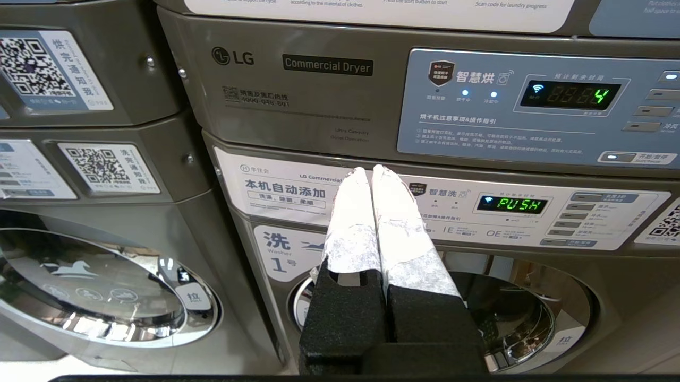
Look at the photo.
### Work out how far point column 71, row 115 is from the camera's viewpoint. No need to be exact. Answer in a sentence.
The distance between the camera and point column 71, row 115 comes out to 383 millimetres.

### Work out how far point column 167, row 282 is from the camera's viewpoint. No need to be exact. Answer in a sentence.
The distance between the camera and point column 167, row 282 comes out to 657 millimetres.

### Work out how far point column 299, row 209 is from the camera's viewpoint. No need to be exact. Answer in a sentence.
The distance between the camera and point column 299, row 209 comes out to 430 millimetres.

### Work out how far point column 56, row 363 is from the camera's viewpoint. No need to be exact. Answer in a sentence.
The distance between the camera and point column 56, row 363 comes out to 1141 millimetres.

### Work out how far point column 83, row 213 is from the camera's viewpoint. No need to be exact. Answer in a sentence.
The distance between the camera and point column 83, row 213 comes out to 510 millimetres.

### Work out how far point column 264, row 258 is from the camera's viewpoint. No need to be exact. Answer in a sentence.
The distance between the camera and point column 264, row 258 comes out to 534 millimetres.

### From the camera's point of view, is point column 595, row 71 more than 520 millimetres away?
no

